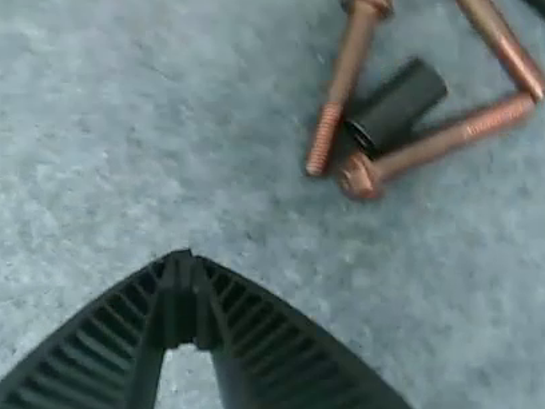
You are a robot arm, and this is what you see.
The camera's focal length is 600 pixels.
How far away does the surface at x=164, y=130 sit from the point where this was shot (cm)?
Approx. 22.9cm
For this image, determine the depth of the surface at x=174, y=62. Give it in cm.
Approx. 23.1cm
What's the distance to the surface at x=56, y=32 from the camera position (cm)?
Approx. 23.2cm
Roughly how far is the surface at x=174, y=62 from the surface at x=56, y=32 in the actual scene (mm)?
Approx. 49mm
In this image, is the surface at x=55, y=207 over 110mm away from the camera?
Yes
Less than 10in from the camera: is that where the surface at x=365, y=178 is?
Yes
